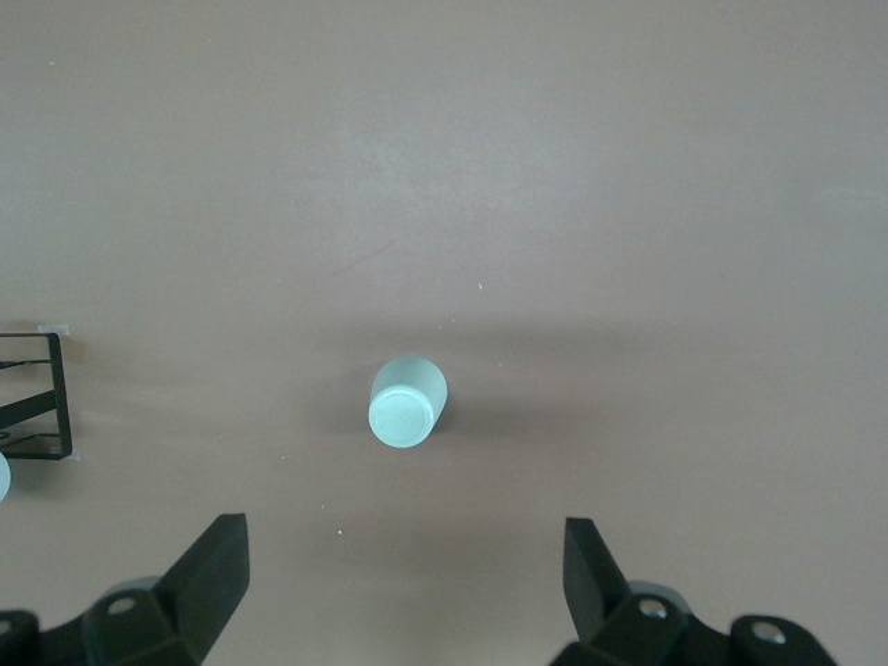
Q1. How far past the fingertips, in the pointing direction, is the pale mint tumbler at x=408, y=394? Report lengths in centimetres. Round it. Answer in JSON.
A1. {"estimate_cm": 29}

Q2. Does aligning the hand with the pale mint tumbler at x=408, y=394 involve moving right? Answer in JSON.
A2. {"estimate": false}

